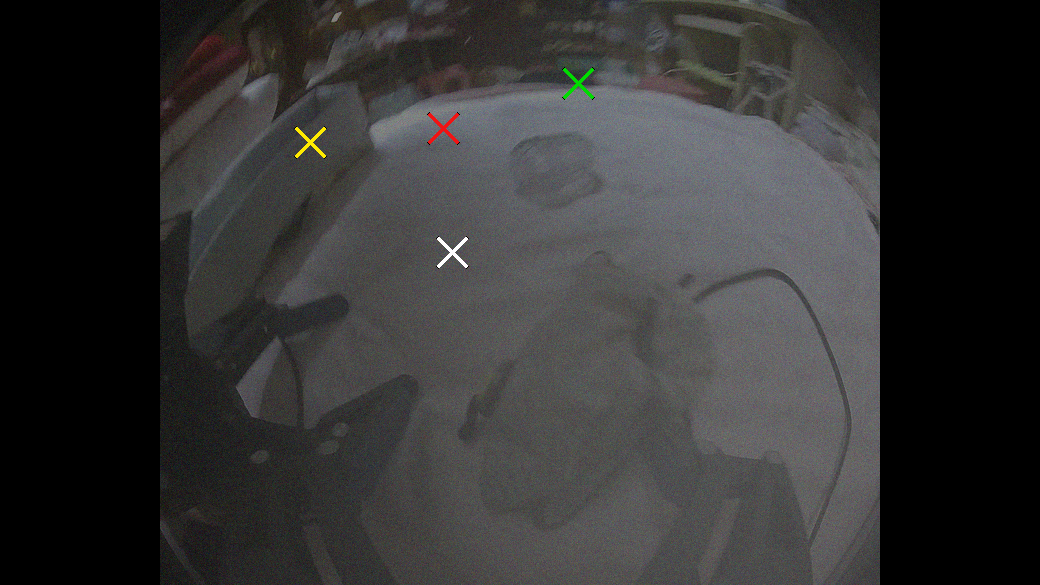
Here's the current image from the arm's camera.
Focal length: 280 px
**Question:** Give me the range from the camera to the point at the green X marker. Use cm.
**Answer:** 124.2 centimetres

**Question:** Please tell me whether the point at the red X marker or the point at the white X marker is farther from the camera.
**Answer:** the point at the red X marker

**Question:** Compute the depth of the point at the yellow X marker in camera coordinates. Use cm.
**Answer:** 17.8 centimetres

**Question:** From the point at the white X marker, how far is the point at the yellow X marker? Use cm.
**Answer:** 21.1 centimetres

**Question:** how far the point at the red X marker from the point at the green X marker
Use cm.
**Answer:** 161.8 centimetres

